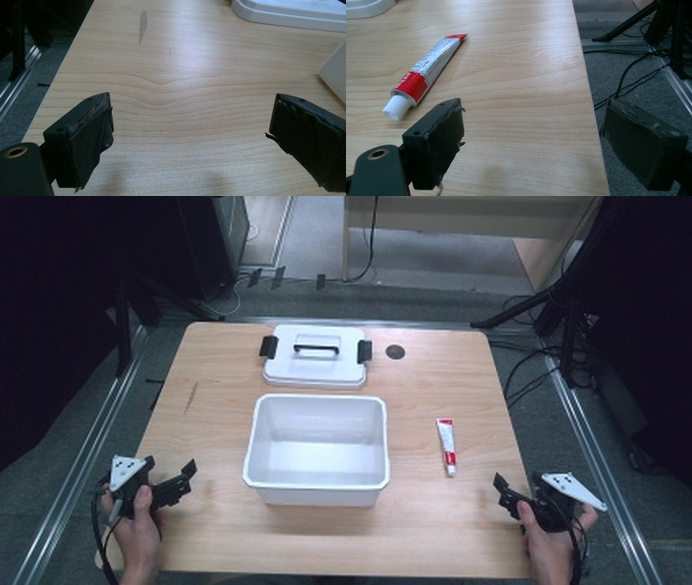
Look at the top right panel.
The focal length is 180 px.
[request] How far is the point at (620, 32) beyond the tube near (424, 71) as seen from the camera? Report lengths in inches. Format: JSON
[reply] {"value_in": 37.4}
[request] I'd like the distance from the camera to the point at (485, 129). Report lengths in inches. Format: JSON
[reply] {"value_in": 5.3}
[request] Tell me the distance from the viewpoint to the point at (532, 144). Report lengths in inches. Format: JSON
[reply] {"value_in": 4.9}
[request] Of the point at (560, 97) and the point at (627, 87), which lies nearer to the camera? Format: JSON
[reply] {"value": "point at (560, 97)"}
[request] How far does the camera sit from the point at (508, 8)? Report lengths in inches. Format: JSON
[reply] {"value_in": 10.7}
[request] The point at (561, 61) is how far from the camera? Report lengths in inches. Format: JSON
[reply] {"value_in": 7.0}
